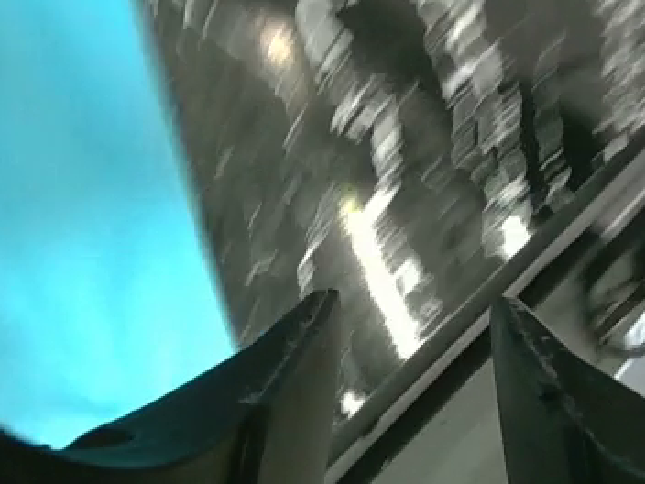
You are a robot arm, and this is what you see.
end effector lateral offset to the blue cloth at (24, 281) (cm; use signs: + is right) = -10
